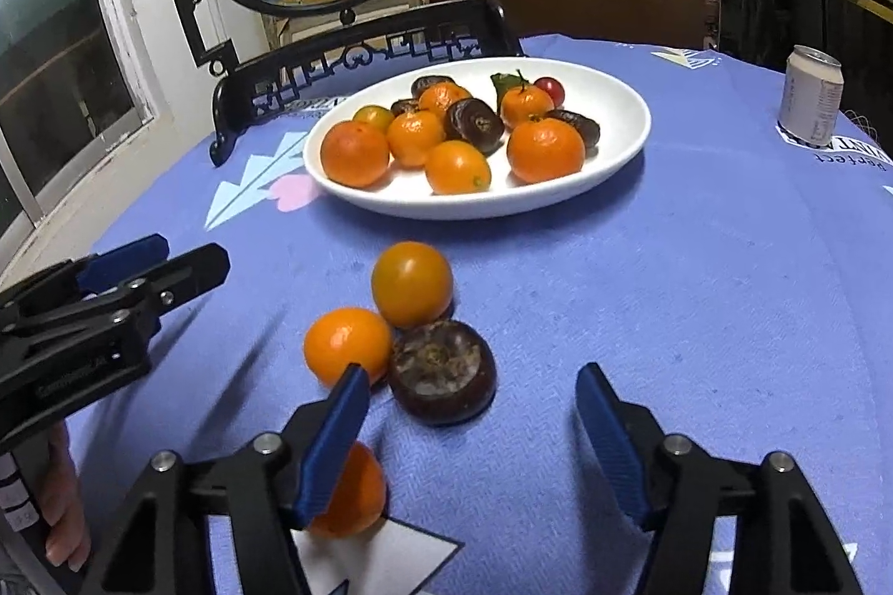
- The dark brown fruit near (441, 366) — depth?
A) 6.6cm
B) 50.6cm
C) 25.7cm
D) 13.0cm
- D)
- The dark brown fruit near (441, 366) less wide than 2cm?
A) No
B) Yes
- A)
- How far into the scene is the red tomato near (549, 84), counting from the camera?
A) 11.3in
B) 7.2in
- A)
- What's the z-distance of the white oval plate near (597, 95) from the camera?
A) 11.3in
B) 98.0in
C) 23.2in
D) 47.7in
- A)
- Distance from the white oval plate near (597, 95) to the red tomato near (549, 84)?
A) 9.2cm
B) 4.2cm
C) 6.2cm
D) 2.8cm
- B)
